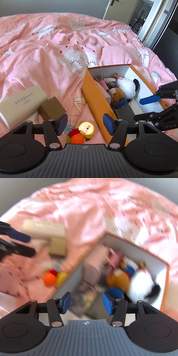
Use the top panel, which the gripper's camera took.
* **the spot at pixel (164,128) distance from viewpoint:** 0.124 m
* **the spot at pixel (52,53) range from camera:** 0.397 m
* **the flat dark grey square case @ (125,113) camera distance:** 0.336 m
